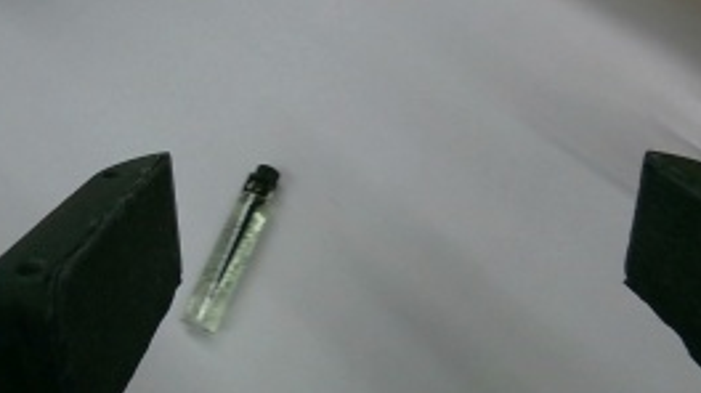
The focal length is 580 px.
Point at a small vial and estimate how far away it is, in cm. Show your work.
Location: (237, 245)
Edges: (197, 327), (274, 169)
Size in the image = sqrt((274 - 197)^2 + (327 - 169)^2) = 176 px
Real size ≈ 5.2 cm
Depth = focal length * real size / size in the image = 580 * 5.2 / 176 = 17.1 cm
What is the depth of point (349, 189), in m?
0.18
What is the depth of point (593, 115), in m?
0.20
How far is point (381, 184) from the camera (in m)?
0.18
